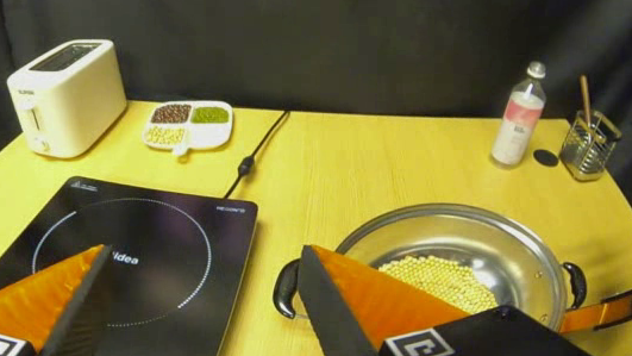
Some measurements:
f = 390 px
Prompt: closer one? pixel (386, 233) / pixel (329, 167)
Response: Pixel (386, 233).

Prompt: Give me the range from the camera to pixel (260, 117).
Response: 691 mm.

Prompt: How far is pixel (232, 294) from where the picture was taken?
Response: 343 mm.

Prompt: How far from pixel (242, 0) is pixel (232, 294)?
Response: 500 mm.

Prompt: How far do you reckon pixel (271, 70) is from pixel (386, 233)?
Response: 412 mm.

Prompt: What's the camera's distance to pixel (242, 0)?
Response: 548 mm.

